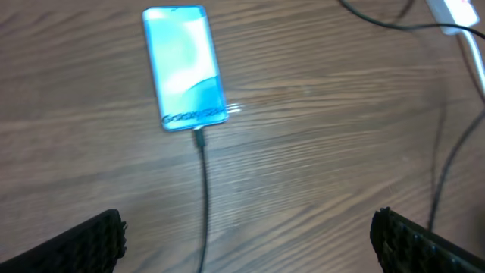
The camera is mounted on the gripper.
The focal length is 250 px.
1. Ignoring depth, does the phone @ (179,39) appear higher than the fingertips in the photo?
yes
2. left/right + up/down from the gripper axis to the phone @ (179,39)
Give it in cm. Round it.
8 left, 5 up
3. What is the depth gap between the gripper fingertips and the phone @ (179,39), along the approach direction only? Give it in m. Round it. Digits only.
0.25
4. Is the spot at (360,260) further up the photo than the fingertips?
no
